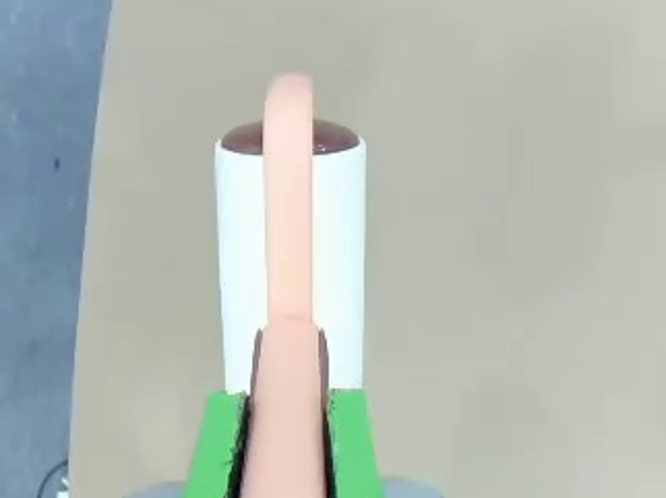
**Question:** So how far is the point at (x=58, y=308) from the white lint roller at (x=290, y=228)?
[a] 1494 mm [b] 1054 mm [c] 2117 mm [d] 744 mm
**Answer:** b

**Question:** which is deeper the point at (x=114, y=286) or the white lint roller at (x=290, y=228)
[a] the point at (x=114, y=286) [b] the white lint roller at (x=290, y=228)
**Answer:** a

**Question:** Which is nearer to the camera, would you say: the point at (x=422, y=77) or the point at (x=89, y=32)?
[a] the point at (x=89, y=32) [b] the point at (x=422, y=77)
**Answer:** b

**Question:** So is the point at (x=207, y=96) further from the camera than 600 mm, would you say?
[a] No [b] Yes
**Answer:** a

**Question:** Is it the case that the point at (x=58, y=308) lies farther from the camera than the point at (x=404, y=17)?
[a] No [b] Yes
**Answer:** b

